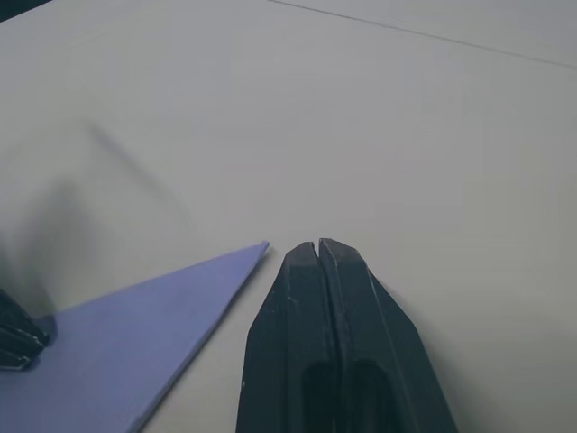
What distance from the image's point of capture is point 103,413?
0.086 meters

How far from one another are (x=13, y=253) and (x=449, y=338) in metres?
0.153

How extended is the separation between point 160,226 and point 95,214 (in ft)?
0.116

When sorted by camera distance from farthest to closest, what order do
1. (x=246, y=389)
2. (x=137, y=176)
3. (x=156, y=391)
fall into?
(x=137, y=176)
(x=156, y=391)
(x=246, y=389)

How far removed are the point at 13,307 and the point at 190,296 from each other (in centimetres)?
5.1

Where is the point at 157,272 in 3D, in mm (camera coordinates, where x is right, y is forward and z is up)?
(-40, 108, -18)

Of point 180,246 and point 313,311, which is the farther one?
point 180,246

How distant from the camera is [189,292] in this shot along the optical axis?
106 millimetres

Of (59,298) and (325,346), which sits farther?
(59,298)

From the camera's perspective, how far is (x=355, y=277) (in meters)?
0.072

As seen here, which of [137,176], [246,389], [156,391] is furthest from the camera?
[137,176]

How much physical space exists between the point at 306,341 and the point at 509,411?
0.049m

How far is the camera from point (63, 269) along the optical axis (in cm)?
12.2

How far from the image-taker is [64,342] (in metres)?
0.103

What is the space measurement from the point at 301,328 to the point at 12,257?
0.419 feet

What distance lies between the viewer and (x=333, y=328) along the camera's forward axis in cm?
6.4

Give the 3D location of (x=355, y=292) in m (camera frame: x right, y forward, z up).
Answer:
(0.013, 0.069, -0.015)

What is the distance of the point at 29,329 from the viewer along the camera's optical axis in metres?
0.102

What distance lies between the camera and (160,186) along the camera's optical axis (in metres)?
0.140

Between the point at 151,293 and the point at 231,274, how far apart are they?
0.081 feet

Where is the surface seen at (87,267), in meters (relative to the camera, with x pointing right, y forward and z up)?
(-0.069, 0.119, -0.018)

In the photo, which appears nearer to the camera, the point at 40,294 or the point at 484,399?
the point at 484,399

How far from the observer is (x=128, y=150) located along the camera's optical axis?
0.163 metres
